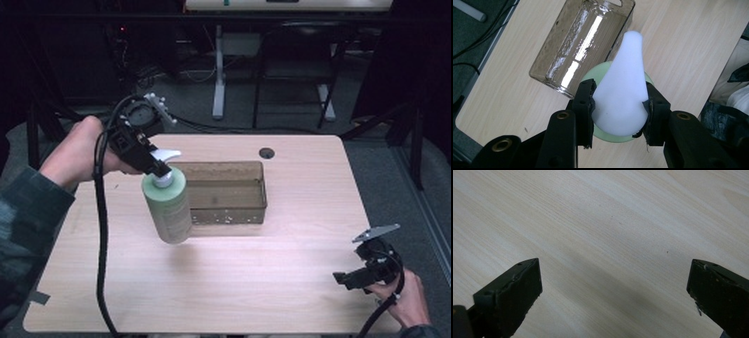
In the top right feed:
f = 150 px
What's the depth to the bin seen at column 582, row 45? In centimetres, please.
Answer:
42.0
I want to know how far point column 652, row 38 is from the camera. In centimetres, please.
Answer:
39.7
Distance between the bin seen at column 582, row 45 and point column 666, row 112 please
In centimetres, please.
Answer:
37.3
Find the distance between point column 712, row 60 and the camera. In centimetres, please.
Answer:
37.3
